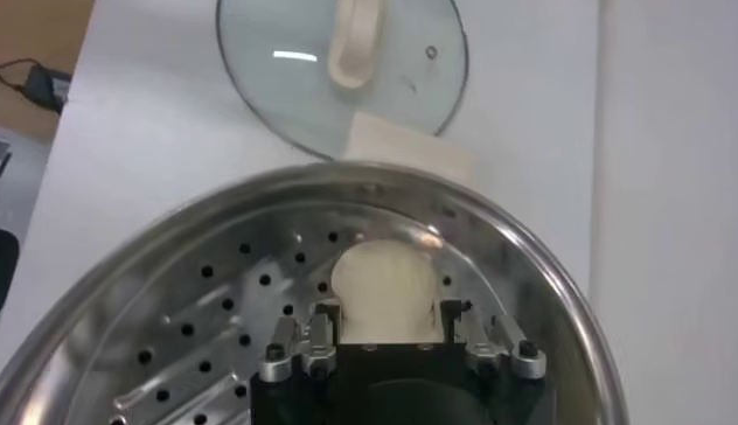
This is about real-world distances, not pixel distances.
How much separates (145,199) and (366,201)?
0.24 meters

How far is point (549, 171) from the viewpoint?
483 mm

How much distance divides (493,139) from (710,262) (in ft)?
1.21

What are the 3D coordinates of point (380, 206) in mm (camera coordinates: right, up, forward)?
(7, 4, 242)

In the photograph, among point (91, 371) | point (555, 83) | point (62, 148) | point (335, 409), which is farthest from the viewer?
point (555, 83)

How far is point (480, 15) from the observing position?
49.0cm

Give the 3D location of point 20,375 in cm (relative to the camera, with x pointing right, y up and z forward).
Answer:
(-13.9, -6.5, 15.2)

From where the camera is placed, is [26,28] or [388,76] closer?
[388,76]

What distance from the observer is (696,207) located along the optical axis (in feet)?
1.77

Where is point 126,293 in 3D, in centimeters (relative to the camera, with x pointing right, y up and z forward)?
(-12.3, -4.1, 19.3)

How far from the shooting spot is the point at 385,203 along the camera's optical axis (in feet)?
0.79

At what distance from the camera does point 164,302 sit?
211 mm

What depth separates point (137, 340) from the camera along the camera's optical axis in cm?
20.6

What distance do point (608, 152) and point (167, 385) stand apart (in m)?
0.56

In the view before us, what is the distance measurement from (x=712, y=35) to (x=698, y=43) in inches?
1.42

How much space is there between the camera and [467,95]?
0.47 meters

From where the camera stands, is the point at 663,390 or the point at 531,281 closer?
the point at 531,281

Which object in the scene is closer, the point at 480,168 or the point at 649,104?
the point at 480,168

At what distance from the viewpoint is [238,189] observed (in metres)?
0.21

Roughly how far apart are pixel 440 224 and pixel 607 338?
36.9cm

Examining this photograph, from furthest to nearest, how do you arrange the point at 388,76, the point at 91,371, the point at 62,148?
the point at 388,76 → the point at 62,148 → the point at 91,371

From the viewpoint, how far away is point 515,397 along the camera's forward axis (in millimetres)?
138

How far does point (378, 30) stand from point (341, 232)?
219 mm
